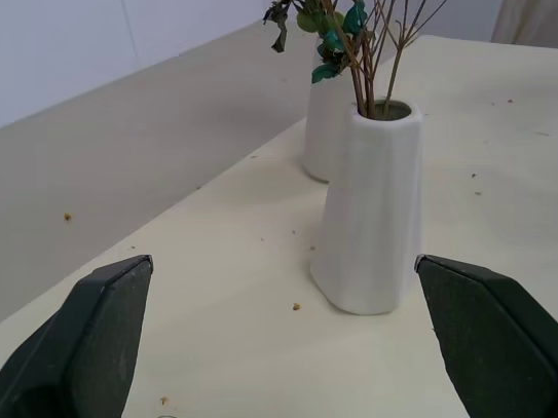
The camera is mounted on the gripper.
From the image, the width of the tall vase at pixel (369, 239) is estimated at 6 cm.
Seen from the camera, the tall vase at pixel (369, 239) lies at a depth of 25 cm.
